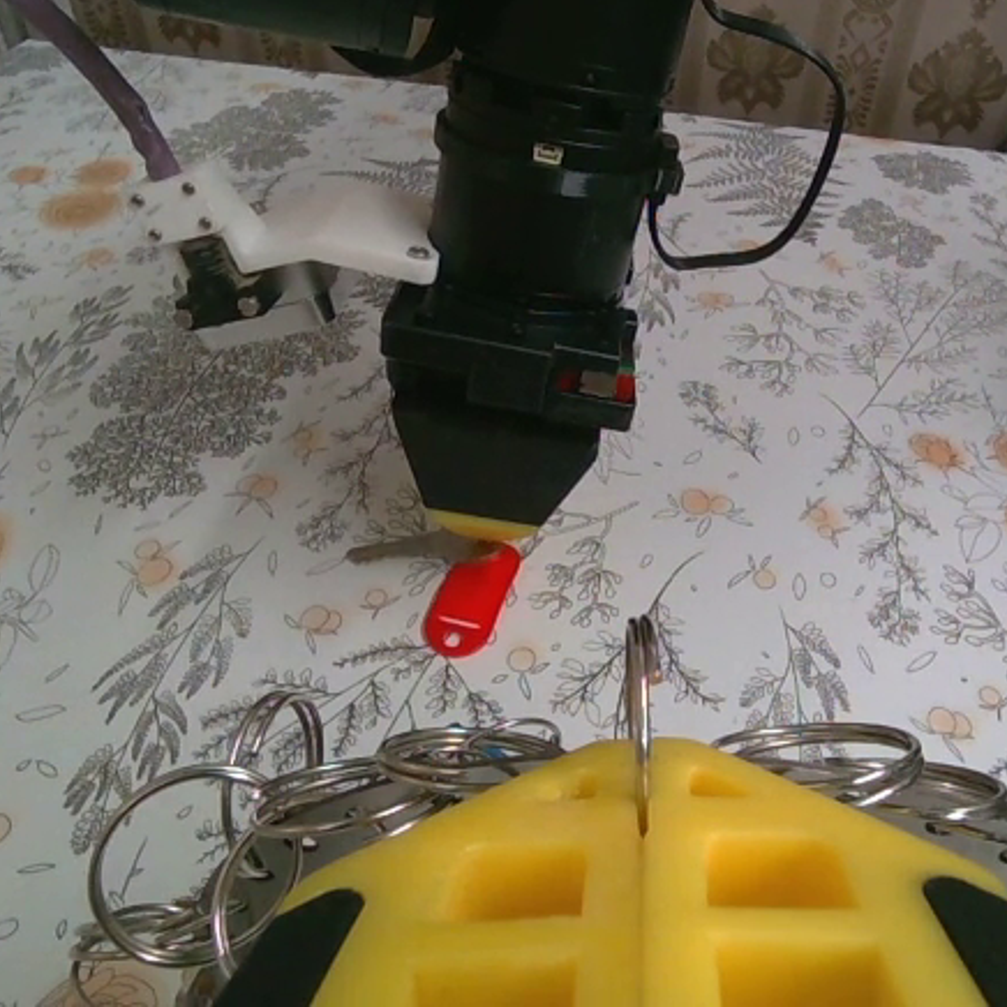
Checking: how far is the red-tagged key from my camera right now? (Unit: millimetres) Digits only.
291
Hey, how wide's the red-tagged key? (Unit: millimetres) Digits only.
21
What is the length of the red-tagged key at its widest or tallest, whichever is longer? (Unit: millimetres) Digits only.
37
